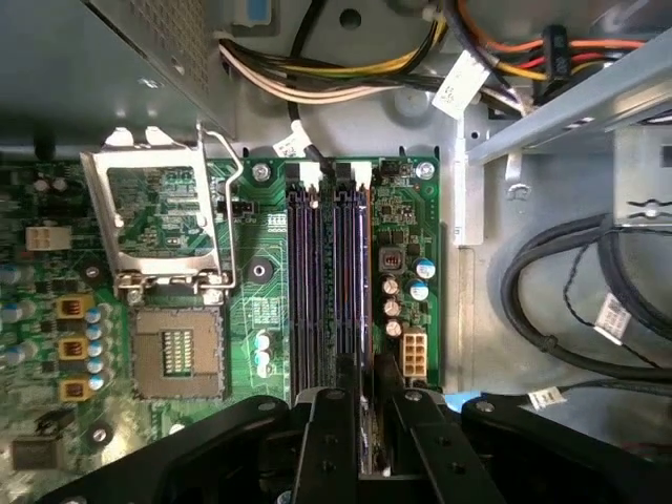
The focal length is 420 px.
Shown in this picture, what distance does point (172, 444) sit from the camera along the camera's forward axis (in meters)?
0.089

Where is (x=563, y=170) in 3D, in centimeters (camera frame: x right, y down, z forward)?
(10.8, -4.1, 19.6)

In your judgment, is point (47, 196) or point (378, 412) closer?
point (378, 412)

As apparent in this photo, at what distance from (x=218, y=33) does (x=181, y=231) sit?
8.2cm

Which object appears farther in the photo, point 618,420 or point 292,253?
point 618,420

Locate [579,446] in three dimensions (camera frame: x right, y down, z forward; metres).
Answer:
(0.051, 0.040, 0.087)

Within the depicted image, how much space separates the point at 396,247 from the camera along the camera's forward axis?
178 mm

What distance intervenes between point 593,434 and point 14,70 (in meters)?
0.268

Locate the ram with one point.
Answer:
(369, 420)

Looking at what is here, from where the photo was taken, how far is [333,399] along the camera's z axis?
11.7 cm

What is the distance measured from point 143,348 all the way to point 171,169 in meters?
0.080

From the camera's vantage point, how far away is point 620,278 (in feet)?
0.558

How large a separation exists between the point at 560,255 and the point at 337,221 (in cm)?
11.3

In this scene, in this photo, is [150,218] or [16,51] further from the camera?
[150,218]

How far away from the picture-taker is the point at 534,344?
0.193 m

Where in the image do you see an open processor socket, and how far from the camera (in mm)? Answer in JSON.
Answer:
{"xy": [179, 353], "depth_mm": 185}

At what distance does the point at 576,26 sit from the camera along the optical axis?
0.159m

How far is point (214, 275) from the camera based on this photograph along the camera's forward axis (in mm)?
180

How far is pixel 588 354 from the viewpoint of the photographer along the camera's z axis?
0.199 m
